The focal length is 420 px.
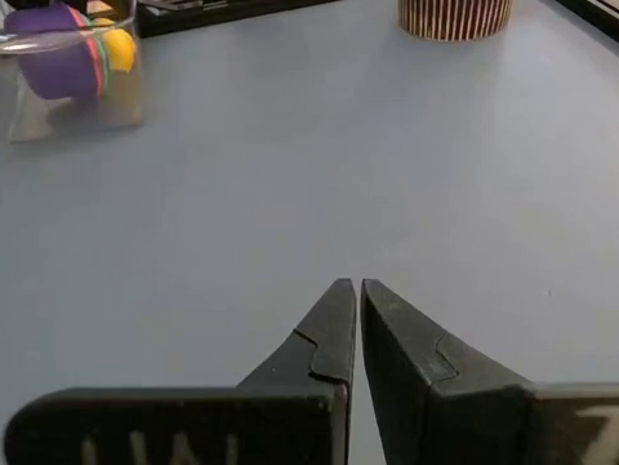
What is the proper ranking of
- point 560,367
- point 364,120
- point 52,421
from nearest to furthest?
point 52,421 < point 560,367 < point 364,120

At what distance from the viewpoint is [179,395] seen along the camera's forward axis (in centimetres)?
3.8

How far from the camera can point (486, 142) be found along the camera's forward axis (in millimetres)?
329

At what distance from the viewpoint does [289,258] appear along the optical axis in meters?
0.28

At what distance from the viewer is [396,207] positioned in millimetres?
296

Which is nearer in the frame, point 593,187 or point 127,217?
point 593,187

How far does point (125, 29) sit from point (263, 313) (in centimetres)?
28.4

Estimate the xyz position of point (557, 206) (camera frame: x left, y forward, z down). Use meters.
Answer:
(-0.164, 0.275, -0.017)

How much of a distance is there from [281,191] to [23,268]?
19.1 centimetres

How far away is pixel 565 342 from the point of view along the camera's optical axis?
21.3 centimetres

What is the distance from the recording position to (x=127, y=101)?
40.8cm

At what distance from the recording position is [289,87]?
0.43 meters

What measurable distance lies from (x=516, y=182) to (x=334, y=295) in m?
0.25

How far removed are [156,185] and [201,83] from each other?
16.3 cm

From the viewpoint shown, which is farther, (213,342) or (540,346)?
(213,342)

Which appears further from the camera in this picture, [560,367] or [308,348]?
[560,367]

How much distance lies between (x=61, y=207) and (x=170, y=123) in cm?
12.5

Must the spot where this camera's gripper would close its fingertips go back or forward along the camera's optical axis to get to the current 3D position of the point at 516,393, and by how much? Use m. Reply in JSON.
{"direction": "back", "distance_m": 0.069}

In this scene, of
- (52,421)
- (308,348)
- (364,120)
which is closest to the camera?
(52,421)

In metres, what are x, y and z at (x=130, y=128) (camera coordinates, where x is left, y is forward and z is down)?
(0.172, 0.415, -0.100)

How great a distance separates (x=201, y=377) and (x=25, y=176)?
10.97 inches

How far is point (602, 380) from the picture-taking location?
0.649 ft

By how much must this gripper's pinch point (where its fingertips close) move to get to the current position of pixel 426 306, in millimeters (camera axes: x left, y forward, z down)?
(-52, 131, 23)

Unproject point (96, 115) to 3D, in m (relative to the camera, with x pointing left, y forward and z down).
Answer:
(0.201, 0.406, -0.110)

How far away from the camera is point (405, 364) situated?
0.230 ft

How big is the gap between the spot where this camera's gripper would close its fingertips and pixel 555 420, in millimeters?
73

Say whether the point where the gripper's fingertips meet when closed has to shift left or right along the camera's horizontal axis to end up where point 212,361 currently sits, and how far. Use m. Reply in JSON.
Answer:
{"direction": "left", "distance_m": 0.067}
